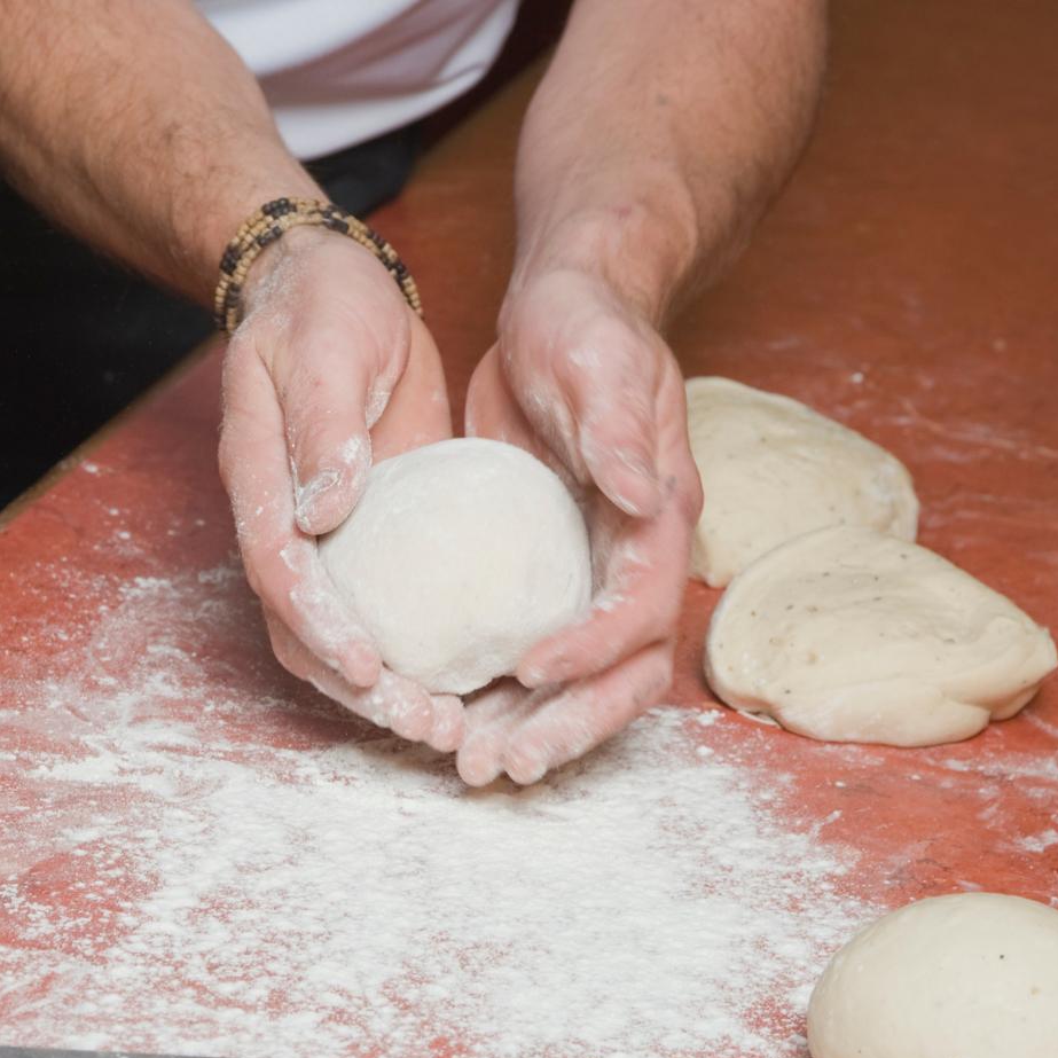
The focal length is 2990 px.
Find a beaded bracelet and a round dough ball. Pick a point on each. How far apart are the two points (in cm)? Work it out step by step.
Beaded bracelet: pixel (274, 229), depth ≈ 103.2 cm
Round dough ball: pixel (988, 1027), depth ≈ 80.1 cm
Gap in the image plane ≈ 30.7 cm
Depth gap = 103.2 − 80.1 = 23.1 cm
Straight-line distance = √(gap in the image plane² + depth gap²) = √(30.7² + 23.1²) = 38.4 cm
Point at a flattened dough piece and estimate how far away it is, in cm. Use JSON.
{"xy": [871, 644], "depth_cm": 98.0}
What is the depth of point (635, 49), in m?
1.16
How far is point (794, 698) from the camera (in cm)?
97.6
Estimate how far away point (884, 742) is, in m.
0.98
